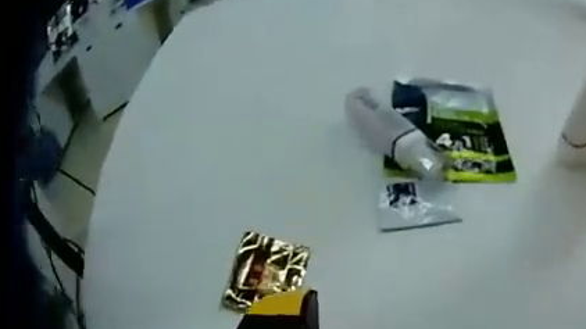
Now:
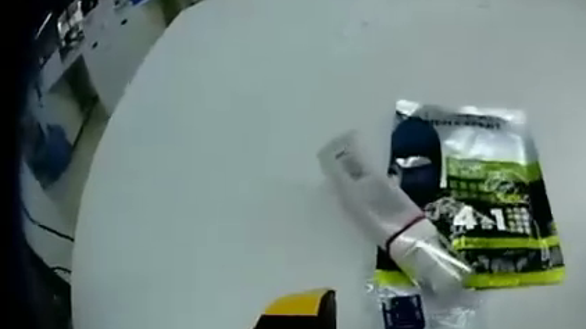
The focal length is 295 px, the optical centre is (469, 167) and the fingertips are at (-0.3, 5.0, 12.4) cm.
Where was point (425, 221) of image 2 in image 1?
[419, 132]
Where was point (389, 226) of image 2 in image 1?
[395, 132]
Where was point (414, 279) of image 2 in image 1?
[410, 171]
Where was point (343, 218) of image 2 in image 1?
[356, 145]
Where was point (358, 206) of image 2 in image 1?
[373, 125]
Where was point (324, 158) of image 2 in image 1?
[347, 100]
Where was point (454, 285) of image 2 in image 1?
[438, 172]
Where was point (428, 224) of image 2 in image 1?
[421, 134]
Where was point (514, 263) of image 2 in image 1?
[479, 167]
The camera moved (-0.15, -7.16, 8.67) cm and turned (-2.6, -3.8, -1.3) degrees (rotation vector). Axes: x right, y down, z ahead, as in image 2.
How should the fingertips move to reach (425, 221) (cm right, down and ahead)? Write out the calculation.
Match in image 1: (419, 132)
Lens distortion: small
Corrected for the turn = (419, 132) rotated by (2.6, 3.8, 1.3) degrees = (440, 118)
Shift in y = 118 - 221 = -103 px
Pixels from centre = 118 - 167 = -49 px
Depth = (focal length * move down - pixels from centre * move ahead) / shift = (295 * (-7.16) - (-49) * 8.67) / (-103) = (-2112.2 - (-424.83)) / (-103) = -1687.37 / (-103) = 16.4 cm
Right of the camera = (x - centre x) * depth / focal length = (425 - 469) * 16.4 / 295 = -2.4 cm
Down from the camera = (y - centre y) * depth / focal length = (221 - 167) * 16.4 / 295 = 3.0 cm
From the fingertips = (right, down, depth) - fingertips = (-2.4, 3.0, 16.4) - (-0.3, 5.0, 12.4) = (-2.1, -2.0, 4.0) cm
If I closed now, would that point be between the fingertips? no
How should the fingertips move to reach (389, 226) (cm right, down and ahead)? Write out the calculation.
Match in image 1: (395, 132)
Lens distortion: small
Corrected for the turn = (395, 132) rotated by (2.6, 3.8, 1.3) degrees = (416, 117)
Shift in y = 117 - 226 = -109 px
Pixels from centre = 117 - 167 = -50 px
Depth = (focal length * move down - pixels from centre * move ahead) / shift = (295 * (-7.16) - (-50) * 8.67) / (-109) = (-2112.2 - (-433.5)) / (-109) = -1678.7 / (-109) = 15.4 cm
Right of the camera ~ -4.3 cm
Down from the camera ~ 3.2 cm
From the fingertips = (right, down, depth) - fingertips = (-4.3, 3.2, 15.4) - (-0.3, 5.0, 12.4) = (-4.0, -1.8, 3.0) cm
If I closed now, would that point be between the fingertips? no
